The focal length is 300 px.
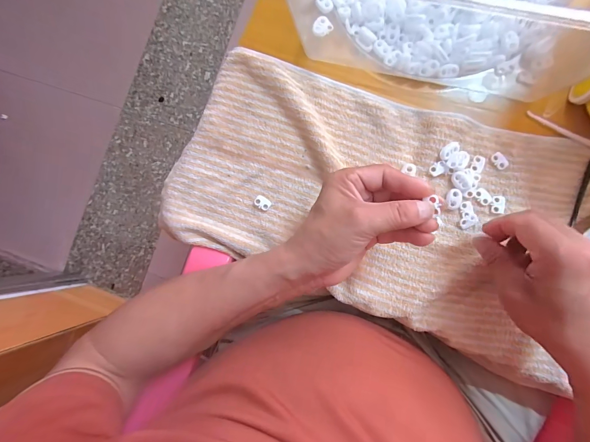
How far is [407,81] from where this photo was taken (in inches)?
13.36

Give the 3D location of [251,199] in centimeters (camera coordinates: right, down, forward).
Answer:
(-5.0, -2.4, 34.7)

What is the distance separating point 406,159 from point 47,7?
5.082ft

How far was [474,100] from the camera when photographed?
1.099 feet

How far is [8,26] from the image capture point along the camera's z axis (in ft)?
3.582

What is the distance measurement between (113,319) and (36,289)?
2.177 feet

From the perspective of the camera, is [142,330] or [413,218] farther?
[142,330]

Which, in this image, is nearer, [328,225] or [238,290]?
[328,225]

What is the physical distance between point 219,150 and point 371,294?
0.235m

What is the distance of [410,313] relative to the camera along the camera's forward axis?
0.314 m

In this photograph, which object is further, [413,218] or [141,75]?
[141,75]

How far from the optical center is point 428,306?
315 millimetres

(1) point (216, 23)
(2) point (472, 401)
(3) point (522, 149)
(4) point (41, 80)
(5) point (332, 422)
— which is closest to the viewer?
(5) point (332, 422)

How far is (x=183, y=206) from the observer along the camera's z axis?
35.3cm

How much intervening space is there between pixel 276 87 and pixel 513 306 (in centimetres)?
31.2

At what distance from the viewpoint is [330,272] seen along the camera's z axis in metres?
0.254

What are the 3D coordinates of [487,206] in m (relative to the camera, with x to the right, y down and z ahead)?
(0.202, -0.016, 0.320)

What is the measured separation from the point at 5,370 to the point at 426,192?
0.654 metres

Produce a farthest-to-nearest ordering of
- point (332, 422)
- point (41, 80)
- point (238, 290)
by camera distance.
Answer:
point (41, 80)
point (238, 290)
point (332, 422)

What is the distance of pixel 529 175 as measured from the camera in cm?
31.9

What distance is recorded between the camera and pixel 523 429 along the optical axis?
350 mm

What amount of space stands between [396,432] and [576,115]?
363 millimetres

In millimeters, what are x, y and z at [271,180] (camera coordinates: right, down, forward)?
(-27, -46, 344)
